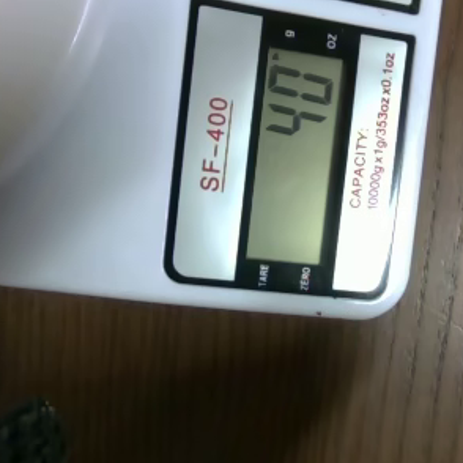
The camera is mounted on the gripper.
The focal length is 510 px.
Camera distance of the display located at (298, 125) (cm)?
about 12.7 centimetres
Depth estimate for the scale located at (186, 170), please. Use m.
about 0.123 metres
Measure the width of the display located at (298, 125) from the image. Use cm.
about 1.9 centimetres
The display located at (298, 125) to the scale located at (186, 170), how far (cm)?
about 3.0 centimetres
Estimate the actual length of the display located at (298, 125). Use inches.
about 2.0 inches
